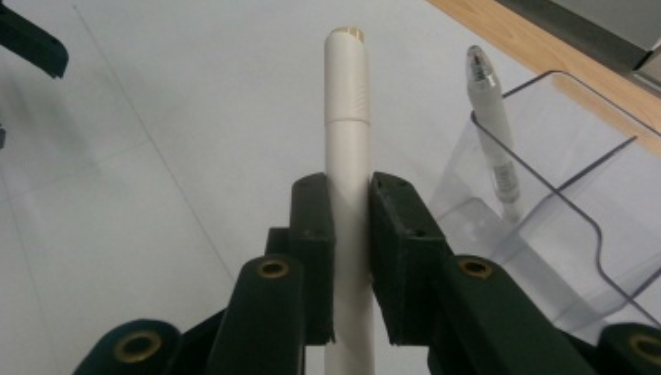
(1) Is the spot at (585, 44) at less than 90 centimetres from the camera? Yes or no?
Solution: no
(2) please estimate depth for the spot at (571, 261)
Solution: About 14.8 centimetres.
(3) What's the distance from my viewpoint to the white marker pen located at (344, 120)?
Solution: Looks like 8.9 centimetres.
(4) Determine the distance from the spot at (55, 269) to the white marker pen located at (344, 120).
Solution: It comes to 20.9 centimetres.
(5) Please compute the straight-line distance between the spot at (55, 182) and the spot at (585, 44).
Solution: The distance is about 174.9 centimetres.
(6) From where this photo was taken, how far away is the spot at (171, 236)?
Solution: The depth is 23.0 centimetres.
(7) Report the depth difference of the spot at (55, 269) with respect to the spot at (372, 250).
Solution: 12.2 centimetres, approximately.
(8) Is the spot at (397, 118) less than 60 centimetres away from where the picture was taken? Yes or no?
Solution: yes
